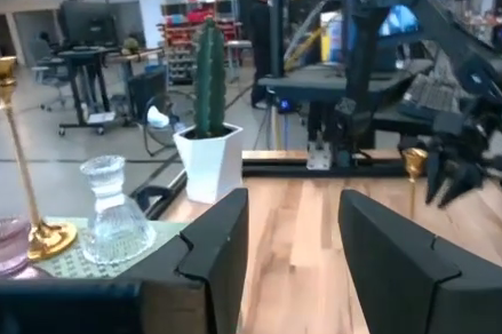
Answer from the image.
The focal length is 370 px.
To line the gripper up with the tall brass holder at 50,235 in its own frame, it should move 20.6 cm to the left and 14.3 cm down.
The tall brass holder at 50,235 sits 31.6 cm from the gripper's fingertips.
